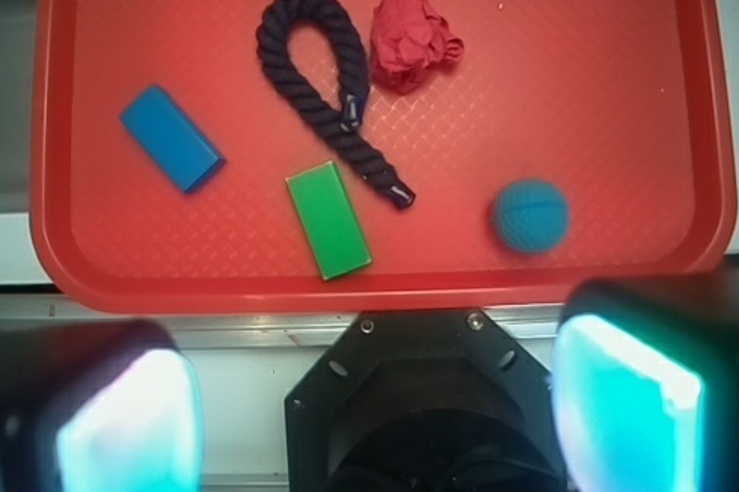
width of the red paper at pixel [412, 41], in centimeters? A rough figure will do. 5cm
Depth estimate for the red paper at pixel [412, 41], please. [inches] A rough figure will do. 11in
